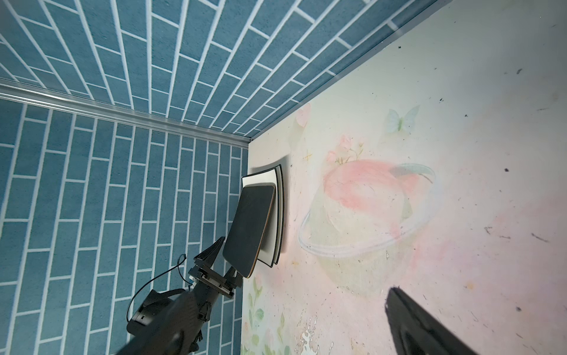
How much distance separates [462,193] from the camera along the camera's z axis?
21.1cm

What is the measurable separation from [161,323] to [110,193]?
25.14 inches

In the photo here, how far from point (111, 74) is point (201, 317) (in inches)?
19.80

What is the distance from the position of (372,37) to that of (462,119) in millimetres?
192

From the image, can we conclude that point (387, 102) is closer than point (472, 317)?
No

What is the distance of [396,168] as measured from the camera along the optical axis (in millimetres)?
270

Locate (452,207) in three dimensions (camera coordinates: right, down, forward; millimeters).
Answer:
(178, 22, 216)

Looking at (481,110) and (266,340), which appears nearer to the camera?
(481,110)

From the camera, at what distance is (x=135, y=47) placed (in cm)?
34.9

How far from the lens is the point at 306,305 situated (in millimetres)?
397

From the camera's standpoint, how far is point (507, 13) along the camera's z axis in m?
0.194

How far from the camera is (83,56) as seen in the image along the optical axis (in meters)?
0.372

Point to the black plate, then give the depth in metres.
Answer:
(248, 227), 0.510 metres

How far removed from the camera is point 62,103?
1.618 feet

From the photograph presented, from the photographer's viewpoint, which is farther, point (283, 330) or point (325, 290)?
point (283, 330)

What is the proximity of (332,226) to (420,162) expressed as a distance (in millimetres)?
167

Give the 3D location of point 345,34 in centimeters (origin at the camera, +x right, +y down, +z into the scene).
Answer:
(9.1, -22.4, 31.6)

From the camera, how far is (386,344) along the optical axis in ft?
0.861
